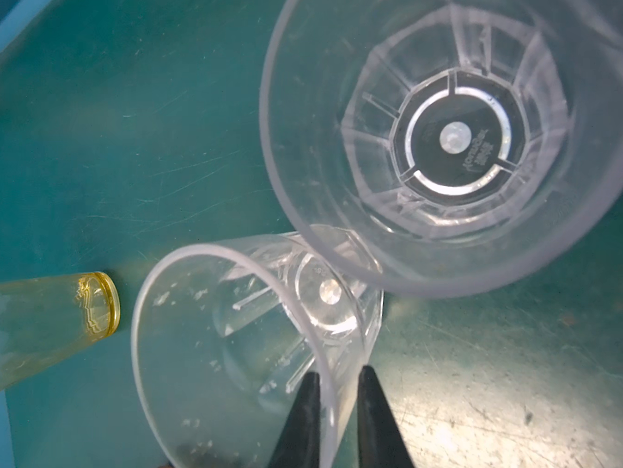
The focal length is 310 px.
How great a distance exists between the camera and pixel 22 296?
25.9 cm

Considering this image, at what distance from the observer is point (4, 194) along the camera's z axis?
44.2cm

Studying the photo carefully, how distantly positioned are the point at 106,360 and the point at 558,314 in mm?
382

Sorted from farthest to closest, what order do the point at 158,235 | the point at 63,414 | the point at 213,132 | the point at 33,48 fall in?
the point at 63,414, the point at 33,48, the point at 158,235, the point at 213,132

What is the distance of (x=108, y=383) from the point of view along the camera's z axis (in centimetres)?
34.0

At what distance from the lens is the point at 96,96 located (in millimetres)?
301

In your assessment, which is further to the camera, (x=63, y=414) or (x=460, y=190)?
(x=63, y=414)

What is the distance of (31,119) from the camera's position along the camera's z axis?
1.245 ft

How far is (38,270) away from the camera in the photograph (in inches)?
16.02

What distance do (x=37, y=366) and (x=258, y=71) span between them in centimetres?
28.1

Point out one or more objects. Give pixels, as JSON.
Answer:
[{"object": "short clear faceted glass", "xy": [251, 352]}]

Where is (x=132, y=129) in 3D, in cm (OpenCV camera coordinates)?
(-15.4, -8.6, 27.6)

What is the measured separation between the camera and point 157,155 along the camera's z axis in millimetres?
261

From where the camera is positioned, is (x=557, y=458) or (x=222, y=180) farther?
(x=222, y=180)

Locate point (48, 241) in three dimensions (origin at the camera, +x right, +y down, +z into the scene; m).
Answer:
(-0.301, 0.006, 0.384)

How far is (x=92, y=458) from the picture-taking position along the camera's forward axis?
1.227 ft

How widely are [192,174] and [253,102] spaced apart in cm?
7.5

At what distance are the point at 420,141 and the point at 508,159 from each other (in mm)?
39
